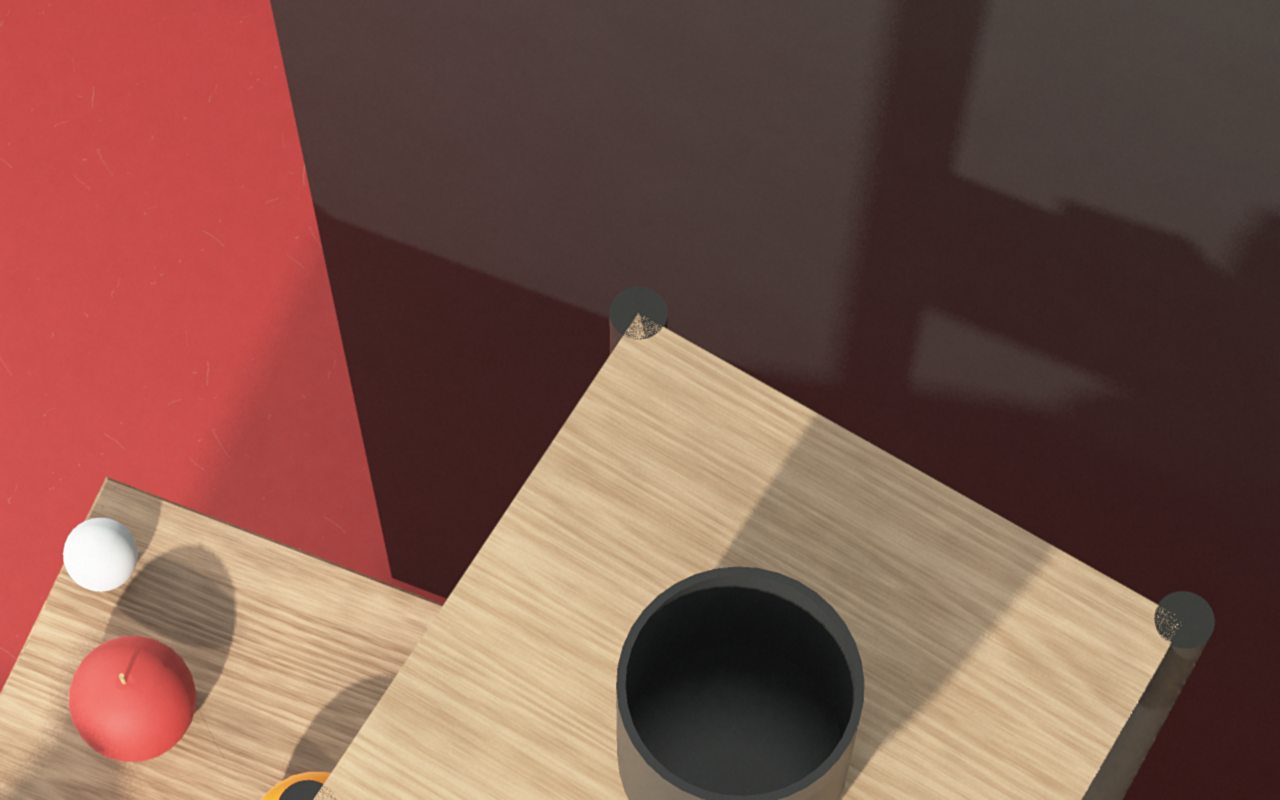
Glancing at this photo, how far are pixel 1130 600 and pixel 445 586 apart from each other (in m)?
1.621

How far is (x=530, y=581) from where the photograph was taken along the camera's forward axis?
1.130 metres

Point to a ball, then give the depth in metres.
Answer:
[100,554], 1.749 metres

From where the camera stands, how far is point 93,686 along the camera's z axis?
1700mm

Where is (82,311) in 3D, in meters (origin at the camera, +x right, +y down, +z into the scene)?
(-0.487, -0.077, 2.842)

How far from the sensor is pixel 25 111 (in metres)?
2.915

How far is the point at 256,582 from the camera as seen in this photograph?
178.4cm

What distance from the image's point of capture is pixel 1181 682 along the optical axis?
116.4 centimetres

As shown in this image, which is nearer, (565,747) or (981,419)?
(565,747)

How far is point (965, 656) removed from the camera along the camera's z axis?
112.0 centimetres

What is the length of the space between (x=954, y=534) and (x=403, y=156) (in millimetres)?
869

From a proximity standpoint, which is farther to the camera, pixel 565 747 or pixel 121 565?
pixel 121 565

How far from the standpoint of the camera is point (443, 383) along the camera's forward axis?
2273mm

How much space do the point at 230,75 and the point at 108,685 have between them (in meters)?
1.311

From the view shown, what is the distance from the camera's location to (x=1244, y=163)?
156.8cm

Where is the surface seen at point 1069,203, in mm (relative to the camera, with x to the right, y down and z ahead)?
(221, -101, 1674)

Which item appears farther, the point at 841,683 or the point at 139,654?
the point at 139,654

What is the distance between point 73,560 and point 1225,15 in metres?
0.691
